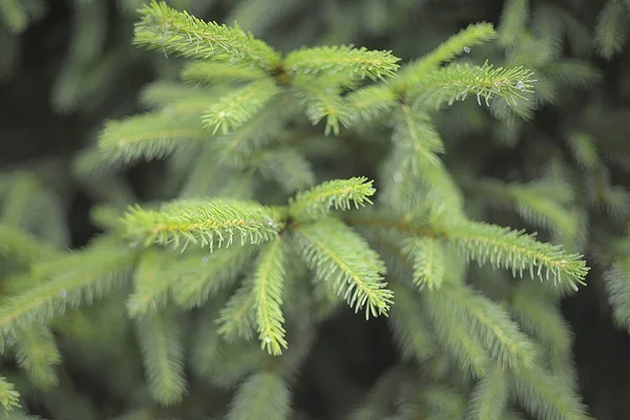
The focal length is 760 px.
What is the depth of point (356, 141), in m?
0.486
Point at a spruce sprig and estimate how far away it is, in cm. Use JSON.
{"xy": [204, 223], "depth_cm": 31.9}
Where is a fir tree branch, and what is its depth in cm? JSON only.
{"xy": [495, 248], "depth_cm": 37.0}
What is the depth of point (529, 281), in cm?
47.0
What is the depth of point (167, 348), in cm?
44.3
